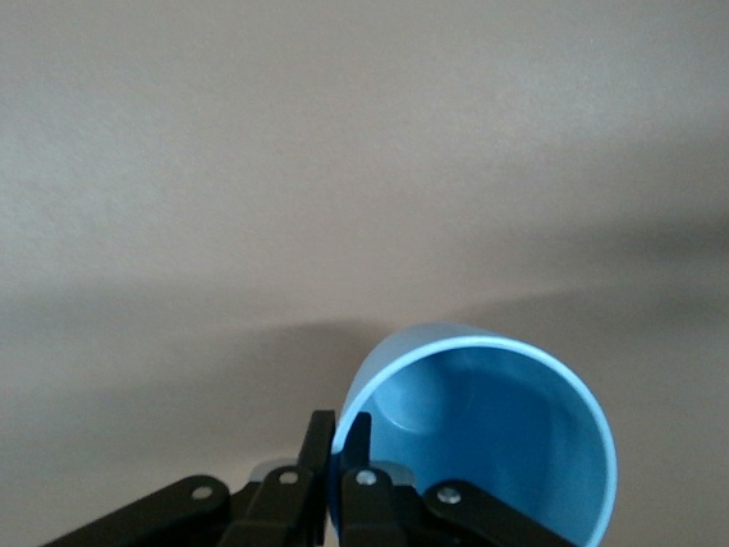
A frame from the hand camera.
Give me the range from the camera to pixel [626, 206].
Roughly 28.2 centimeters.
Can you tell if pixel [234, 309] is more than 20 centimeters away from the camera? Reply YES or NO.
YES
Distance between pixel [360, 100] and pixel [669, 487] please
Roughly 30.2 centimeters in a straight line.
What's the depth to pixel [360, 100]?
27.3 centimeters or so.
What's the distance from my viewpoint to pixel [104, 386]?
Roughly 29.5 centimeters from the viewpoint.
